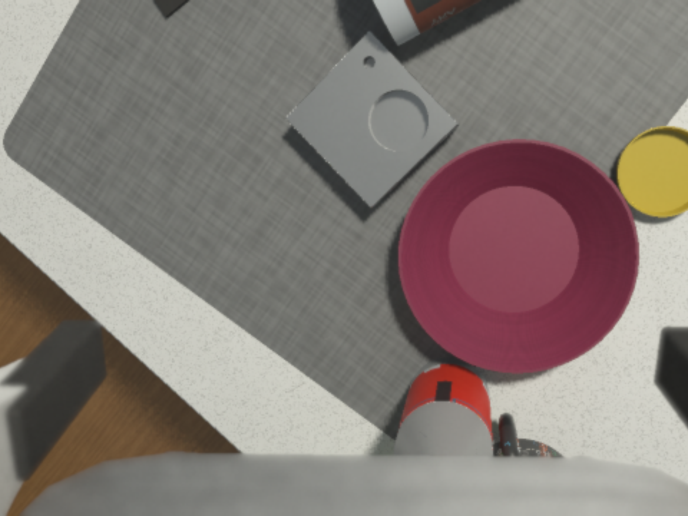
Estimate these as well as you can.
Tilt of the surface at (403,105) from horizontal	0 deg
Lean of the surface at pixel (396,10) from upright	52 deg
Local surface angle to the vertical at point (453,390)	0 deg
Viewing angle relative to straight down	14 deg
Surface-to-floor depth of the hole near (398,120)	1 centimetre
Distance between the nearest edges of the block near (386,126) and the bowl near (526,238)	2 centimetres
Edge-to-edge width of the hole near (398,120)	4 centimetres
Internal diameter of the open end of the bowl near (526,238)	14 centimetres
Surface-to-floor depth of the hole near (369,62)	1 centimetre
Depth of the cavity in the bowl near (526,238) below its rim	4 centimetres
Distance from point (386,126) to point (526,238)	12 centimetres
